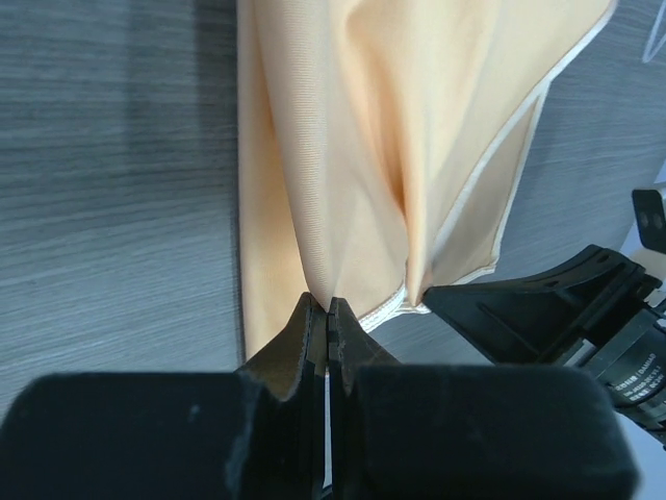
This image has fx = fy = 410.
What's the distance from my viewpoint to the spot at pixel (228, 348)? 21.9 cm
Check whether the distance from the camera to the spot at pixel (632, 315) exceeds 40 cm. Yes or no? no
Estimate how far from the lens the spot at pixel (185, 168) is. 16.3 cm
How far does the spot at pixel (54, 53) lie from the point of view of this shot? 12.3 cm
